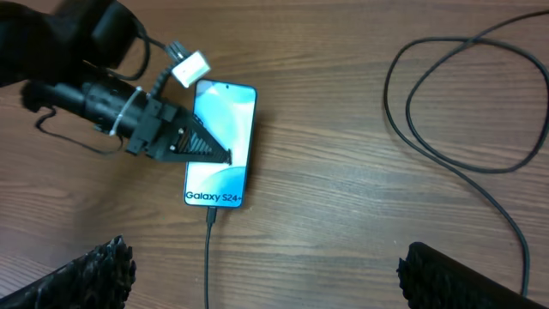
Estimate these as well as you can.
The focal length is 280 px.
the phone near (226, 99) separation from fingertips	10.9 inches.
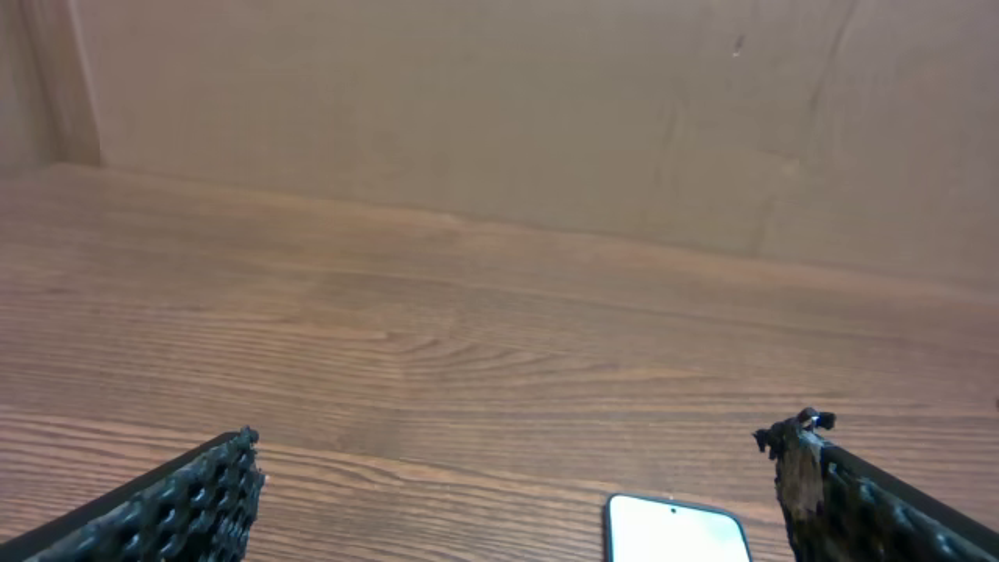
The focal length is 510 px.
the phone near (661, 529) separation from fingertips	8.7 inches.
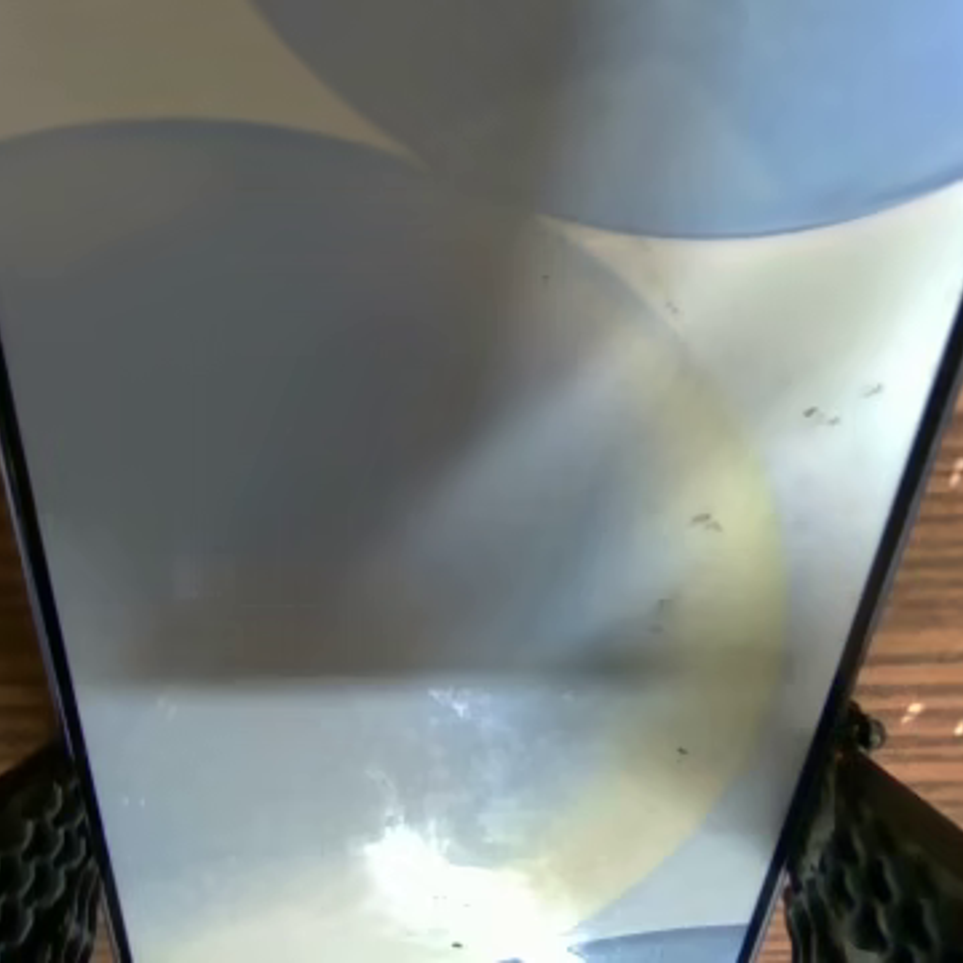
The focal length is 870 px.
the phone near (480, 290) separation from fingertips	2.2 inches.
